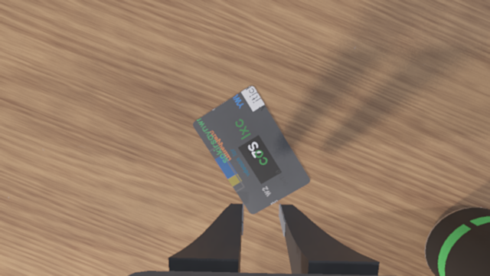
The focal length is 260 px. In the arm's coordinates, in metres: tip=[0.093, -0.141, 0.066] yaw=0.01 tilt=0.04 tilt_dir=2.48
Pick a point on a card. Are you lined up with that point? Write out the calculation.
Card: pixel (251, 150)
Going straight down, the gripper lands at: (260, 194)
Offset right in the image ≈ -0.008 m
Offset up in the image ≈ 0.034 m
Image right, in the arm's axes = (cos(yaw), sin(yaw)) = (cos(0.01), sin(0.01)) = (1.000, 0.010)
Image up, in the arm's axes = (-sin(yaw), cos(yaw)) = (-0.010, 1.000)
Move = offset right · image right + offset up · image up = -0.008 · (1.000, 0.010) + 0.034 · (-0.010, 1.000) = (-0.008, 0.034) m
New position = tip + move = (0.093, -0.141) + (-0.008, 0.034) = (0.085, -0.107) m
Distance to move = √((-0.008)² + 0.034²) = 0.035 m
Lined up (within 0.02 m)? 0.035 ≥ 0.02, so no
